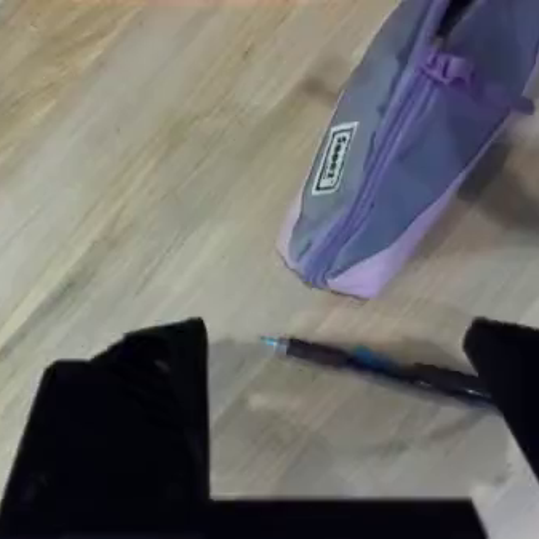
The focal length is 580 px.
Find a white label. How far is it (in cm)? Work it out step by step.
Location: (343, 133)
Opposite edges: (323, 194), (344, 123)
Size in the image = √((344 - 323)² + (194 - 123)²) = 74 px
True size ≈ 3.8 cm
Depth = focal length × true size / size in the image = 580 × 3.8 / 74 = 29.8 cm
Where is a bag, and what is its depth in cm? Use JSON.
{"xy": [431, 98], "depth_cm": 26.3}
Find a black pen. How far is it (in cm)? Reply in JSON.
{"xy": [431, 378], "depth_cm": 33.4}
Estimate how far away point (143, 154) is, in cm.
39.2
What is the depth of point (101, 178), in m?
0.40
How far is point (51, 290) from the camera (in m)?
0.39
